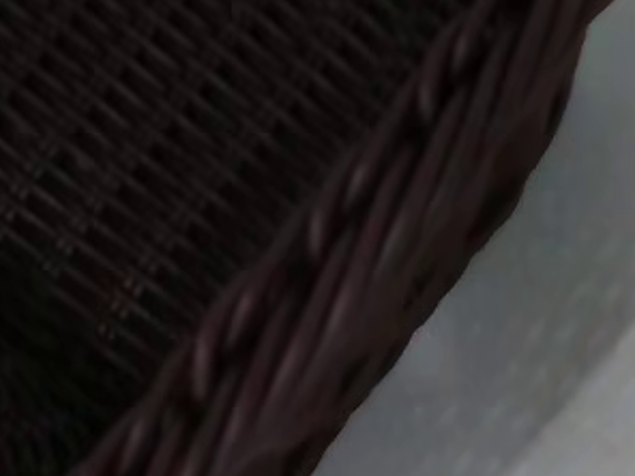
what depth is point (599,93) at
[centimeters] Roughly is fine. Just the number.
28
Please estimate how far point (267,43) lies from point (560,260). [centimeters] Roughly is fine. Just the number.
8
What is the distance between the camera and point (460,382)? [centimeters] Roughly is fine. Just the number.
27
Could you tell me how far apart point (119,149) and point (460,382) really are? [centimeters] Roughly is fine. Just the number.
9
